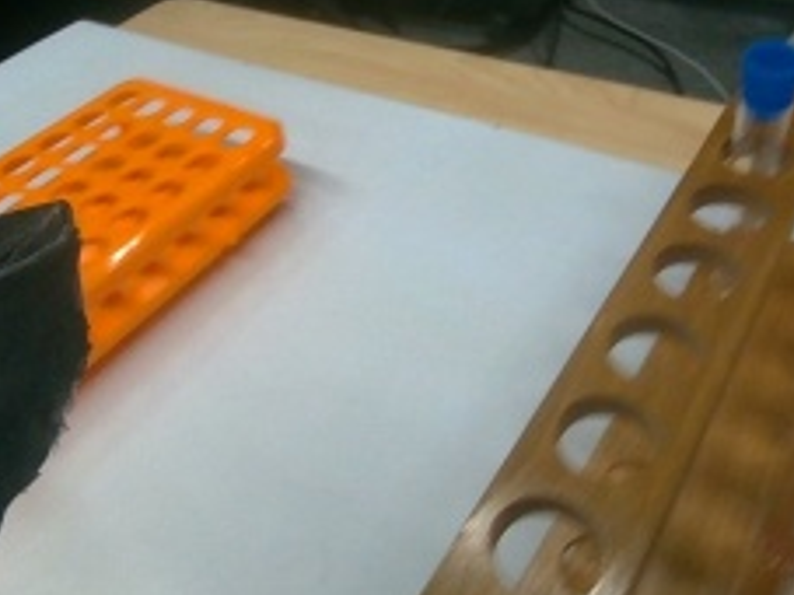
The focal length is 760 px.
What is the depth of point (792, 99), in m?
0.21
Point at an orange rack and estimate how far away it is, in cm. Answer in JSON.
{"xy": [159, 162], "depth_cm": 36.2}
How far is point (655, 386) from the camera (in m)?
0.18
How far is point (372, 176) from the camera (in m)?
0.41
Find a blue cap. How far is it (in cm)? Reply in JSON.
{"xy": [774, 57], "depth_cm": 21.3}
